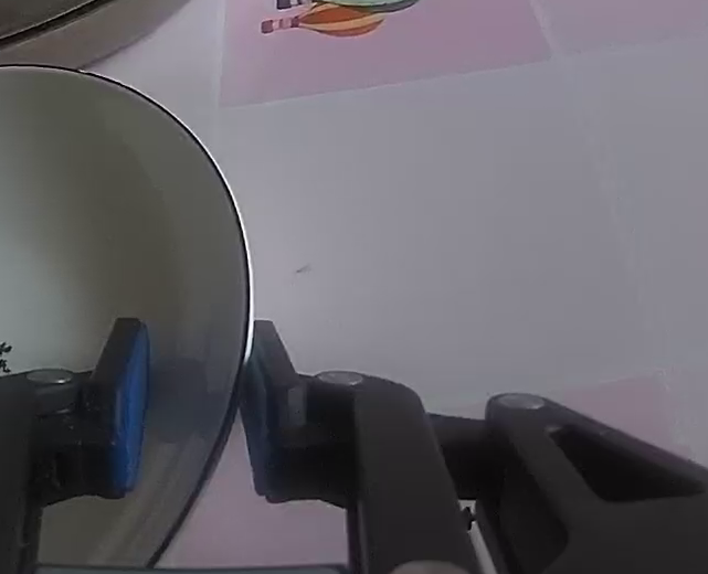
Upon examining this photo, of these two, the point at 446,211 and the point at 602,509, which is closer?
the point at 602,509

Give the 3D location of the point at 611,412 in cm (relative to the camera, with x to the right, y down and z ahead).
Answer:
(5.4, 2.7, 16.6)

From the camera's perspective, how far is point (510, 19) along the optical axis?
24.2cm

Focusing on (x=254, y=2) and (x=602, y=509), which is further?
(x=254, y=2)

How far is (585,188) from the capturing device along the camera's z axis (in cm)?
20.0

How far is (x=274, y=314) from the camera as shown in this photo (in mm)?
192

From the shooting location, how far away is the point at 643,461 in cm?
8.2

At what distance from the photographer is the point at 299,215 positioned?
0.208m

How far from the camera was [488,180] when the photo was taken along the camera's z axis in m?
0.207

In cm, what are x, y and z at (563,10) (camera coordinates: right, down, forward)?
(6.8, -8.2, 24.1)

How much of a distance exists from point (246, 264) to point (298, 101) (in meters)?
0.103

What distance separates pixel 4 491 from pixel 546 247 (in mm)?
147

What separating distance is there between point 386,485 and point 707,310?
0.124 m

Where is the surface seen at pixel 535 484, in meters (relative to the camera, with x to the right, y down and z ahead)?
(0.018, 0.020, 0.079)

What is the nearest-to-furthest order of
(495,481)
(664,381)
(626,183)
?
(495,481) → (664,381) → (626,183)

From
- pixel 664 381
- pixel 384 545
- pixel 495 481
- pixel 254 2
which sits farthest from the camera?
pixel 254 2

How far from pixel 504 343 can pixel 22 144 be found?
0.120 meters

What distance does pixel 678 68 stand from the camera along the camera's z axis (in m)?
0.219

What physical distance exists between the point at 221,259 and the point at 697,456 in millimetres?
103

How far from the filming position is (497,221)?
198 millimetres

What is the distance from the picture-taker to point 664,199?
195 mm

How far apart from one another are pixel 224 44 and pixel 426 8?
0.066m
